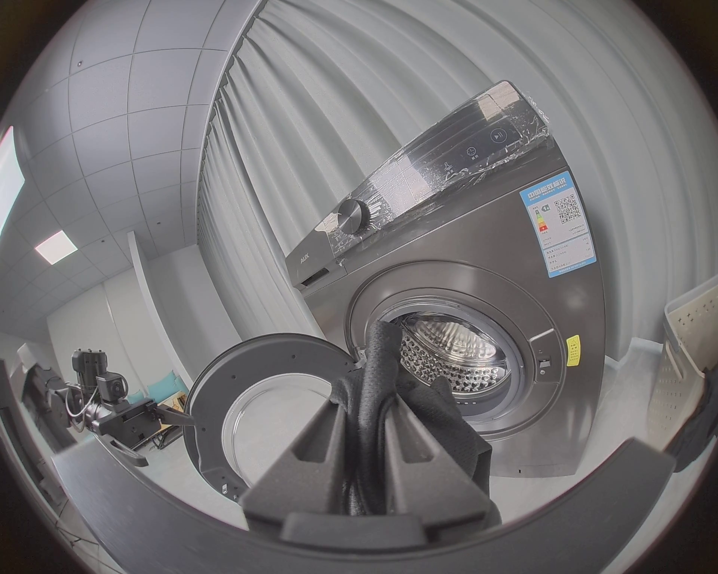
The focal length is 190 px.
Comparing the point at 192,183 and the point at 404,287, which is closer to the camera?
the point at 404,287

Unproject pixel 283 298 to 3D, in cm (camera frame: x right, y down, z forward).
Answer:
(-61.3, 8.8, 150.1)

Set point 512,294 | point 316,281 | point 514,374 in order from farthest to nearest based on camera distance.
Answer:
point 316,281
point 514,374
point 512,294

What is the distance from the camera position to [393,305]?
35.5cm

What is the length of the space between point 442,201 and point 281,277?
52.83 inches

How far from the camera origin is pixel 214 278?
3234 mm

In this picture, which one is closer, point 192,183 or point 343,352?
point 343,352

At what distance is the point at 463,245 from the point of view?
23.6 cm

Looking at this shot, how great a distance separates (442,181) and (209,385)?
1.676ft

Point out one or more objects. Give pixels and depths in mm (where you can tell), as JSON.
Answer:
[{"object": "garment", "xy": [379, 374]}, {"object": "drum", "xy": [449, 351], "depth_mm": 599}, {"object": "dark cloth", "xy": [698, 429]}]

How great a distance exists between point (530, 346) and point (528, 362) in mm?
30

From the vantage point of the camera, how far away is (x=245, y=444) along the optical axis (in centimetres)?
29.1

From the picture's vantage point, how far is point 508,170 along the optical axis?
0.542 feet

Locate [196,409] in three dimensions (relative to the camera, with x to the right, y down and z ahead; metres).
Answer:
(-0.312, 0.234, 0.265)

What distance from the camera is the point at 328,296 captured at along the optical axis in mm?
459

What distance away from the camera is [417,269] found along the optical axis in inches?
11.78

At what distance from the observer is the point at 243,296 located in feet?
7.360

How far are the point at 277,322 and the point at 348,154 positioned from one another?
1.581 metres
